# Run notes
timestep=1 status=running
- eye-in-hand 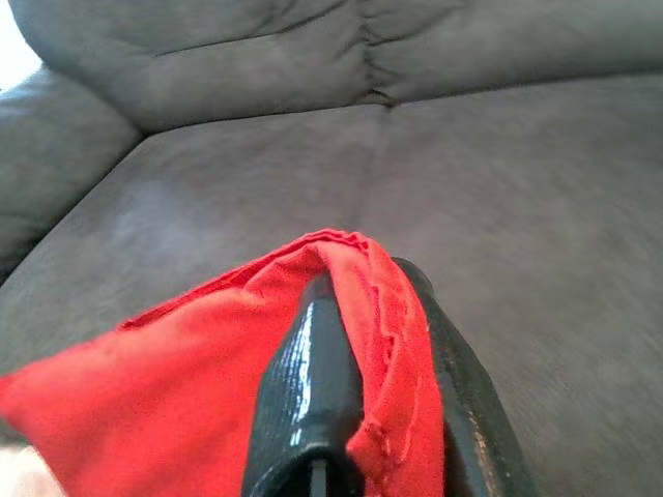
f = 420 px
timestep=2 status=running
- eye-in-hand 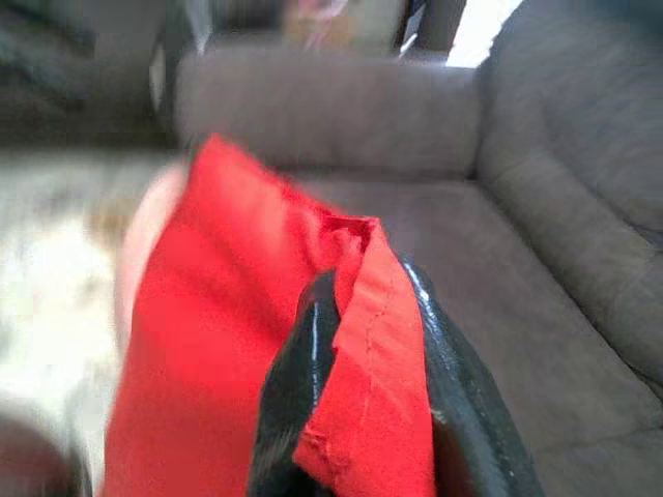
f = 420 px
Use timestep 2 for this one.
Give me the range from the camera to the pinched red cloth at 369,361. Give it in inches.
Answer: roughly 2.3 inches
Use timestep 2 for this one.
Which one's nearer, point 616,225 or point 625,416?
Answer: point 625,416
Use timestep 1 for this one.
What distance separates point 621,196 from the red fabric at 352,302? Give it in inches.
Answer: roughly 15.9 inches
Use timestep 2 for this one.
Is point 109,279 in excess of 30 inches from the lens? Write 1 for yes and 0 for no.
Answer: 1
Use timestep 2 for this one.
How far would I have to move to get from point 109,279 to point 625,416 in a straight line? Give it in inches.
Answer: roughly 40.2 inches
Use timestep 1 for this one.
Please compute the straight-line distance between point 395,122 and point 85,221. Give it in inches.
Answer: roughly 18.2 inches
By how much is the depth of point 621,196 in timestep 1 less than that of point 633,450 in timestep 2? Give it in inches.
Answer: 2.9 inches
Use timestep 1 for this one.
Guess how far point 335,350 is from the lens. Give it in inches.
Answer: roughly 2.4 inches
